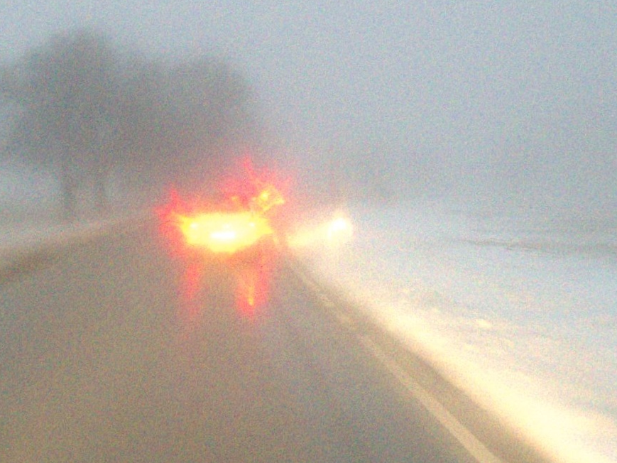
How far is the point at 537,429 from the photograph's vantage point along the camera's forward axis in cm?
735

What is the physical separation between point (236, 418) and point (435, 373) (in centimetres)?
237

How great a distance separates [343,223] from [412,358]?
13.5 meters

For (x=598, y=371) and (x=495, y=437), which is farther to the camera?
(x=598, y=371)

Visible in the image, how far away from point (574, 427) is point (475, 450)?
678mm

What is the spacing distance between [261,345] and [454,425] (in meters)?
3.67

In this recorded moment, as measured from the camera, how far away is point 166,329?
12235 mm

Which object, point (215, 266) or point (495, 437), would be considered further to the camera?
point (215, 266)

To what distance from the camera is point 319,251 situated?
25.6 meters

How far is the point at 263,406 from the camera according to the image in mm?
8104

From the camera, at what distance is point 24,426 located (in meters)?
7.30

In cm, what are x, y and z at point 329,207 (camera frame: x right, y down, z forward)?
(42, -49, 2414)

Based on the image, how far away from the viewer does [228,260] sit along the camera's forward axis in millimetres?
23778

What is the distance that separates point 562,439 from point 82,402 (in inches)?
128

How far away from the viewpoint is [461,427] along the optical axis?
7604 mm

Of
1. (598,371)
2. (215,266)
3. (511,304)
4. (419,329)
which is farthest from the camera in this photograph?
(215,266)

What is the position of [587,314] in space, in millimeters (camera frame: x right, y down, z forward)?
(3338, 944, 14030)

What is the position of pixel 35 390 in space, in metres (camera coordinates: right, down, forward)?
(-2.02, 1.12, 8.42)

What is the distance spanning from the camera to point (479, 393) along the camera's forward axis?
873 cm

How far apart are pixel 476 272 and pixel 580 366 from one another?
1091 centimetres

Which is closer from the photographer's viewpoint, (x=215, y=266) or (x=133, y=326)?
(x=133, y=326)

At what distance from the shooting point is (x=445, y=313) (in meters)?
13.1

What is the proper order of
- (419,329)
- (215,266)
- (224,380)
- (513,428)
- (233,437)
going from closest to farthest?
1. (233,437)
2. (513,428)
3. (224,380)
4. (419,329)
5. (215,266)
